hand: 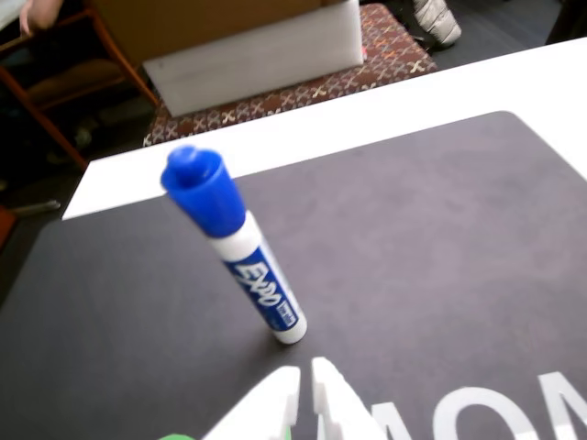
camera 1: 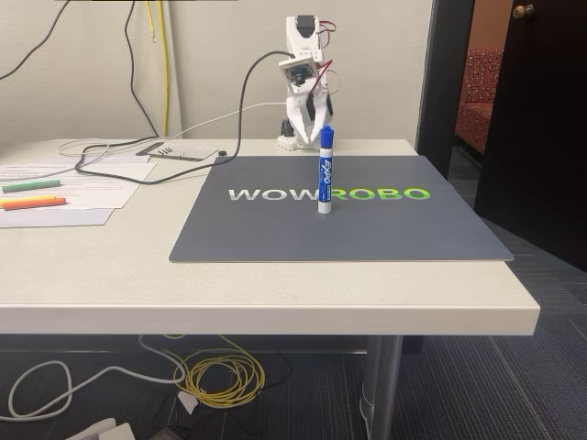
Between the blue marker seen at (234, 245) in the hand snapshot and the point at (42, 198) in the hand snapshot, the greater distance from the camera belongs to the point at (42, 198) in the hand snapshot.
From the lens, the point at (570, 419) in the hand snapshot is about 12 cm away.
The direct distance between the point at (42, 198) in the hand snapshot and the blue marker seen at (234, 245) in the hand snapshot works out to 196 cm.
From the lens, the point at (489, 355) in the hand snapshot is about 14 cm away.
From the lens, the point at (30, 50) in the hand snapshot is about 130 cm away.
